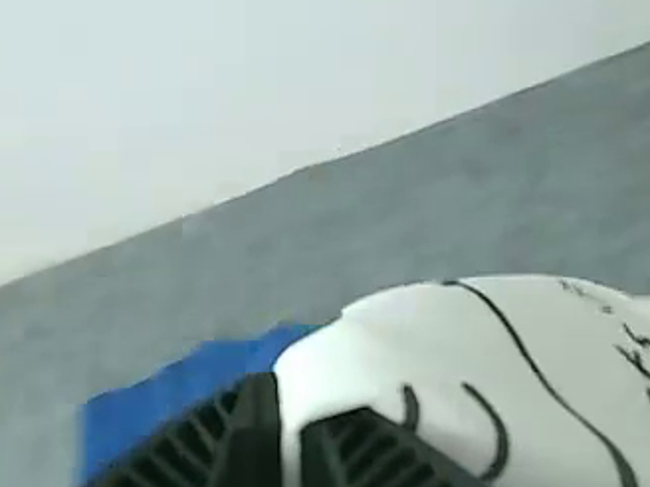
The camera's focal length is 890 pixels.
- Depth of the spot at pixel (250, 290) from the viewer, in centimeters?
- Maybe 50.1 cm.
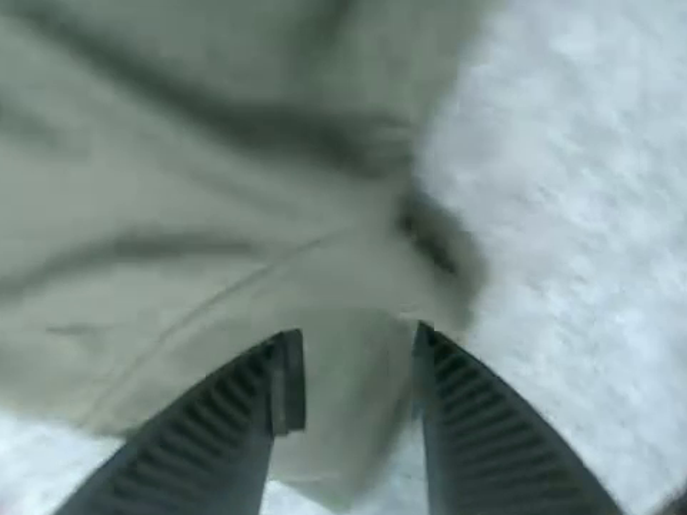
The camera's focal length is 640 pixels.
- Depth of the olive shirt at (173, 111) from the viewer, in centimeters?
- Maybe 19.2 cm.
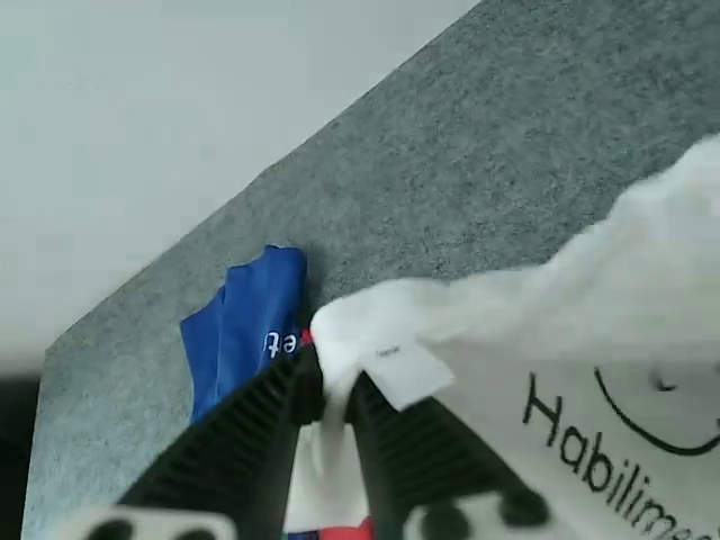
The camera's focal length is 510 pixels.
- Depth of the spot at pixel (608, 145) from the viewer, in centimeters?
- Maybe 34.0 cm.
